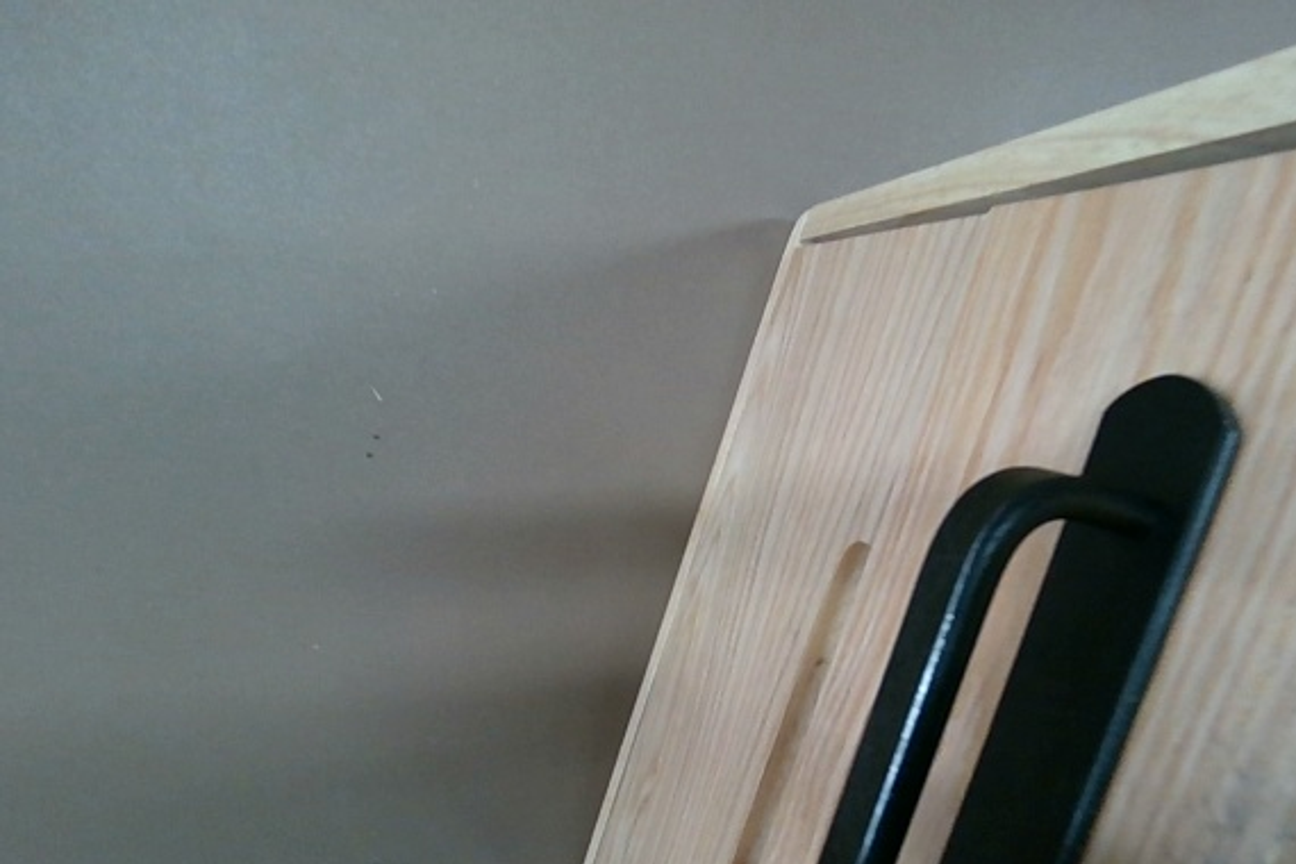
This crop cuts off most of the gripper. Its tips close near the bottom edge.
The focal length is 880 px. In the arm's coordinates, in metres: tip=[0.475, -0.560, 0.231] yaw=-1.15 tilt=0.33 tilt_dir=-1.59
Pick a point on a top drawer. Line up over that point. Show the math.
Top drawer: at (1276, 571)
Going straight down, the gripper lands at: (539, 528)
Gap right in the image ≈ 0.079 m
Gap up in the image ≈ 0.059 m (as if seen from straight overhead; perspective puts the point's pixel below the landing spot)
Image right, in the arm's axes = (cos(yaw), sin(yaw)) = (cos(-1.15), sin(-1.15)) = (0.408, -0.913)
Image up, in the arm's axes = (-sin(yaw), cos(yaw)) = (0.913, 0.408)
Move = gap right × image right + gap up × image up = 0.079 × (0.408, -0.913) + 0.059 × (0.913, 0.408) = (0.086, -0.048) m
New position = tip + move = (0.475, -0.560) + (0.086, -0.048) = (0.561, -0.608) m
Length of the move = √(0.086² + (-0.048)²) = 0.098 m
Already lined up (within 0.02 m)? 0.098 ≥ 0.02, so no
